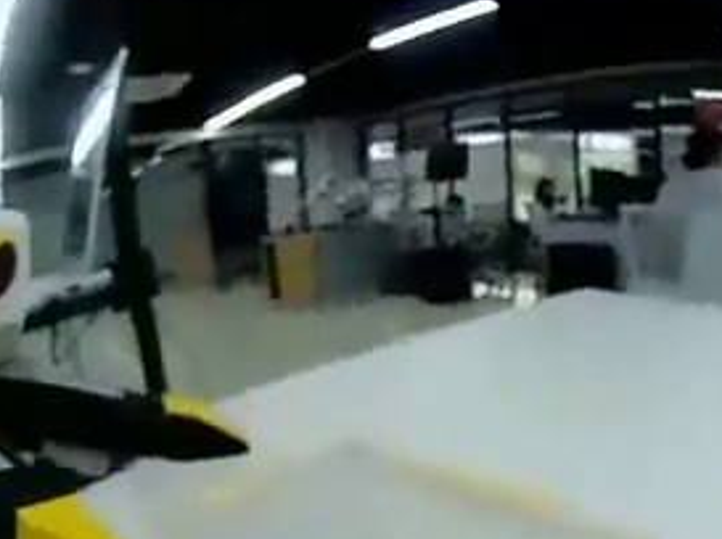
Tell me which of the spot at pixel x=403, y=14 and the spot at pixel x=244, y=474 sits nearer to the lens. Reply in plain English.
The spot at pixel x=244, y=474 is in front.
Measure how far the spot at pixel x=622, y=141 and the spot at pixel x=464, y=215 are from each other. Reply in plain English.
I'd say 62.8 in.
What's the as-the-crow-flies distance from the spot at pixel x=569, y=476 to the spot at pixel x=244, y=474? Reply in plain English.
9.5 in
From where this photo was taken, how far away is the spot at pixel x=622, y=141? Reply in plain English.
The depth is 179.2 in.
